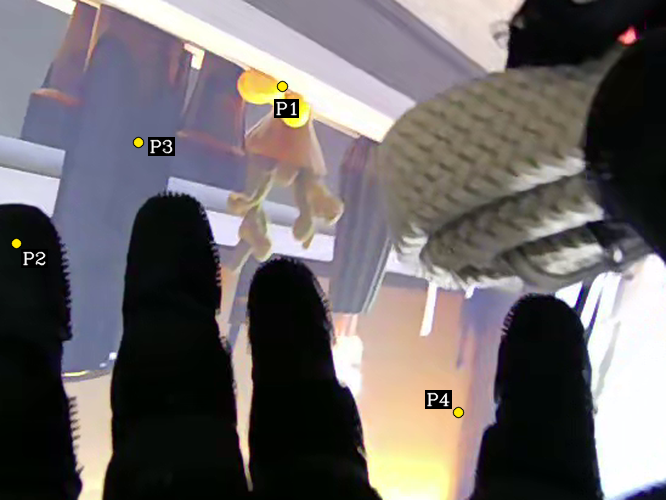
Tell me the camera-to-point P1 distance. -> 23.0 inches
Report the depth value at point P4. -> 40.0 inches
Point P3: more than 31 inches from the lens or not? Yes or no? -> No
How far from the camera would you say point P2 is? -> 4.5 inches
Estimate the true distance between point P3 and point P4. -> 27.9 inches
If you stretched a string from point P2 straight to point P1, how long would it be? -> 19.4 inches
